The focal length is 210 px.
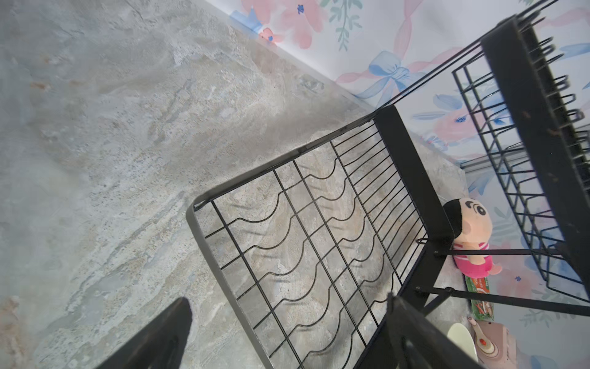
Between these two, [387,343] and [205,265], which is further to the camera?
[387,343]

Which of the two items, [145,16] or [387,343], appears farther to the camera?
[387,343]

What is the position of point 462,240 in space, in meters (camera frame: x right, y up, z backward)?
(0.403, -0.115, -0.484)

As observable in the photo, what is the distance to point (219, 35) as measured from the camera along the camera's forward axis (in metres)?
0.310

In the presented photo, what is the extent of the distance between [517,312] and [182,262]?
33.39 inches

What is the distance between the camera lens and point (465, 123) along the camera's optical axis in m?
0.552

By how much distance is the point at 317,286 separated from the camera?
29.9 centimetres

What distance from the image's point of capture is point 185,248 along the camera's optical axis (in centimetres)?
22.8

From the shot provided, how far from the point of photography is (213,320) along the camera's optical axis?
226mm

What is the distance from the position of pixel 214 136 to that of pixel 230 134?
0.022m

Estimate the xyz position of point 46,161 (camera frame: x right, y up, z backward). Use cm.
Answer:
(-22.2, 2.3, -18.7)

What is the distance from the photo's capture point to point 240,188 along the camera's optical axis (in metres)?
0.273

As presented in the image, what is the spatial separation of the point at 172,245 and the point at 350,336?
0.279 metres

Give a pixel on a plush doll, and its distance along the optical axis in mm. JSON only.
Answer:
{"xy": [469, 236], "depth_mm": 462}

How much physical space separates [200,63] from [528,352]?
95.8 cm

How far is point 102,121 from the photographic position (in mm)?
214

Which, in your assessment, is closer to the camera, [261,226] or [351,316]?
[261,226]

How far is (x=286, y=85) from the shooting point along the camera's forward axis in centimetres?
35.6
